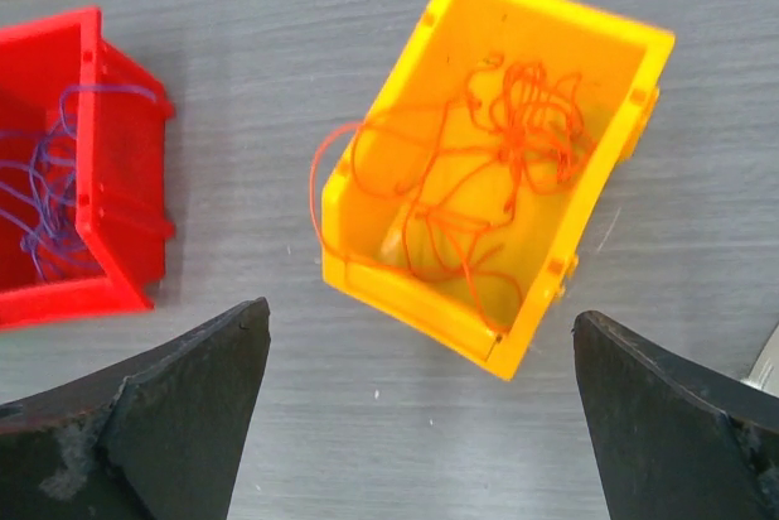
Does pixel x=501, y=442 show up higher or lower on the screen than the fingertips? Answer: Lower
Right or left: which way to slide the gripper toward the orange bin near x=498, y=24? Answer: Right
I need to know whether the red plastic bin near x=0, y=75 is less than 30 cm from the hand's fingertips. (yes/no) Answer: No
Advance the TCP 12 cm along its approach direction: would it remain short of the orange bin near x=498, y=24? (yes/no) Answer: Yes
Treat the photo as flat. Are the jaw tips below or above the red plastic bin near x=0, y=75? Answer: Below
